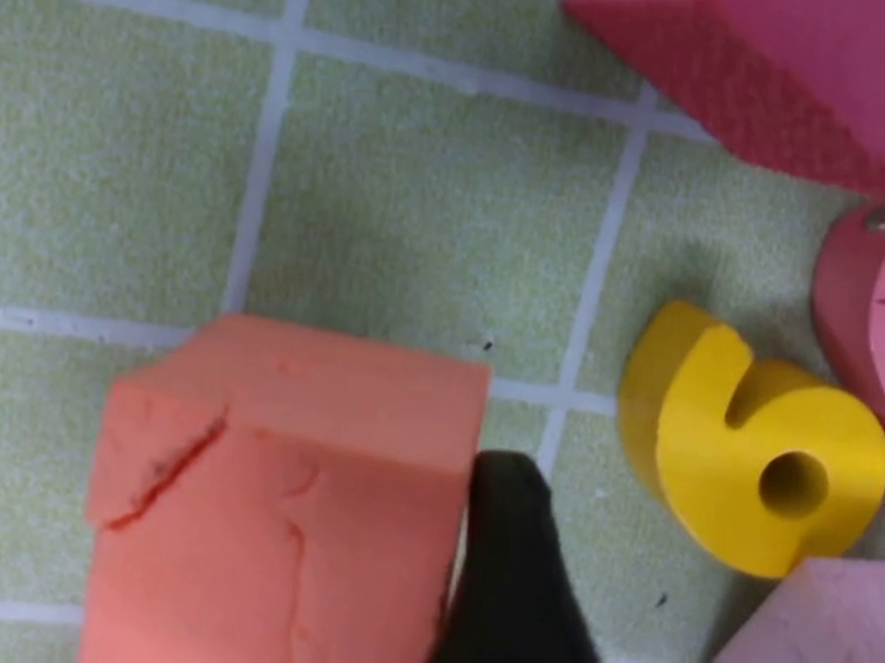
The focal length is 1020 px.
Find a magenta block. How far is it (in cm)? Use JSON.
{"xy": [752, 7], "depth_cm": 10.5}
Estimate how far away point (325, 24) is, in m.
0.133
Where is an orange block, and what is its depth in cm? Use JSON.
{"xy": [283, 495], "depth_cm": 9.6}
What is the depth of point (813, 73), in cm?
10.6
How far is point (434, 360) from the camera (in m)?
0.124
